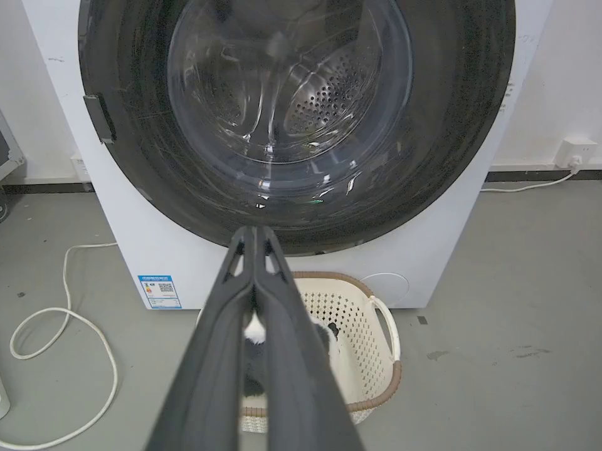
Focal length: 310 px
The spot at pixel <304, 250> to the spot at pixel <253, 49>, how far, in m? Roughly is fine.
About 0.30 m, straight-line.
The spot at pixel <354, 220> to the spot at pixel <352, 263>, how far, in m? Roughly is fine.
About 0.14 m, straight-line.
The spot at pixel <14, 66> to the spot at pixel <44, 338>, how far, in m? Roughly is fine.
About 0.81 m, straight-line.
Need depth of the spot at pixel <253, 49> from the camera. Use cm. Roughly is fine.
Estimated at 38 cm.
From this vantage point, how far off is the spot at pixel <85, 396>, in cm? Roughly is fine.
53 cm, roughly.
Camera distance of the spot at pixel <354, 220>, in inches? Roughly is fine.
Looks like 18 in.
